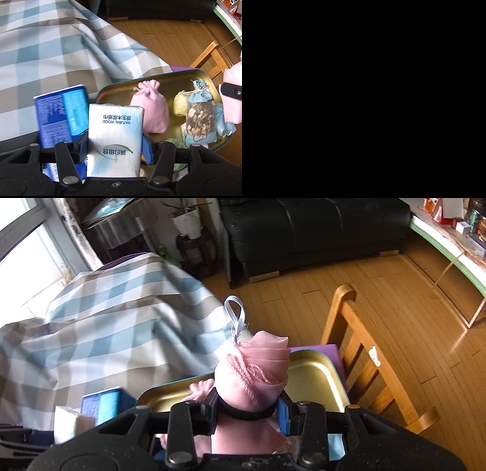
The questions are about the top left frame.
Input: I'd like to know which is nearer the camera: the white tissue pack at (115, 140) or the yellow pouch at (179, 104).
Output: white tissue pack
Input: What depth would a depth sensor at the camera report for the pink drawstring pouch at (150, 107)? Use centimetres. Round it. Number only.
Output: 27
Input: i need the depth for the gold metal tray at (115, 89)
Use centimetres. Round it. Number only.
Output: 31
